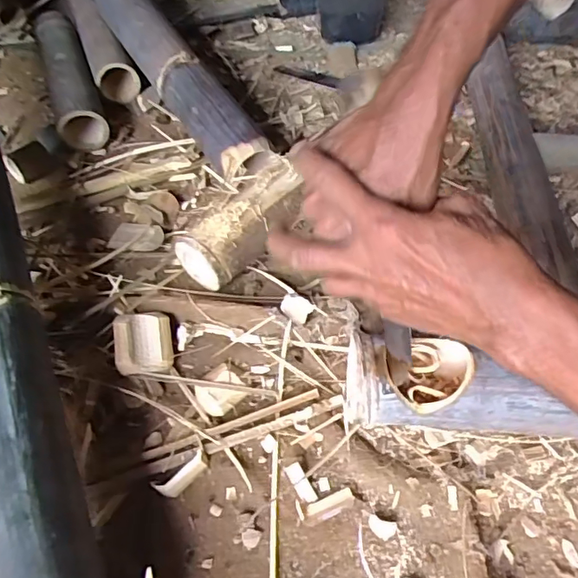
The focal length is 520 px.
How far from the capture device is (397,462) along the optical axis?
0.415 meters

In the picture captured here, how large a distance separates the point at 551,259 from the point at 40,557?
0.459 metres

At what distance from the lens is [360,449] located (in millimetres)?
421

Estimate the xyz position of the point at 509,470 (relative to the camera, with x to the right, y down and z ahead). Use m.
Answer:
(0.178, 0.147, 0.413)

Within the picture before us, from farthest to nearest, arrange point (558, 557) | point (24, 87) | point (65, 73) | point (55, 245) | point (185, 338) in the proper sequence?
point (24, 87) > point (65, 73) > point (55, 245) > point (185, 338) > point (558, 557)

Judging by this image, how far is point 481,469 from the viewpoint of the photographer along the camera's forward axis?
0.415m

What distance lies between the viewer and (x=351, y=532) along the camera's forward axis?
391 millimetres

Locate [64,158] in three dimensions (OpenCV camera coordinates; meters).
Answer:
(-0.269, -0.157, 0.624)

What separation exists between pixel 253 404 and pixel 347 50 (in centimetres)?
55.5

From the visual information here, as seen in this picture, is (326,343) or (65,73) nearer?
(326,343)

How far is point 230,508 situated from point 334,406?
117 mm

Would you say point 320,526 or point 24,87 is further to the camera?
point 24,87

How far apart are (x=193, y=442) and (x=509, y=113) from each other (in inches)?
19.84

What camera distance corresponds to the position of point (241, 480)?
16.24 inches

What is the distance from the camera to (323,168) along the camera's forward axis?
0.323 m

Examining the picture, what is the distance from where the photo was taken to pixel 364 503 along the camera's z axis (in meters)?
0.403

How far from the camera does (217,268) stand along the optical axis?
474mm

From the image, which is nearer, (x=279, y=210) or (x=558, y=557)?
(x=558, y=557)

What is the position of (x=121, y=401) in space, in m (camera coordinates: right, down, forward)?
(-0.143, 0.096, 0.445)

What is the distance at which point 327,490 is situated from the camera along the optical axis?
1.341ft

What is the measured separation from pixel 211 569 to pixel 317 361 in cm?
18.6

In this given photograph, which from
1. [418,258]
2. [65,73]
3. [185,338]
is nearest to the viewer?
[418,258]

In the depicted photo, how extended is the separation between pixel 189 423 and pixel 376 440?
0.515ft
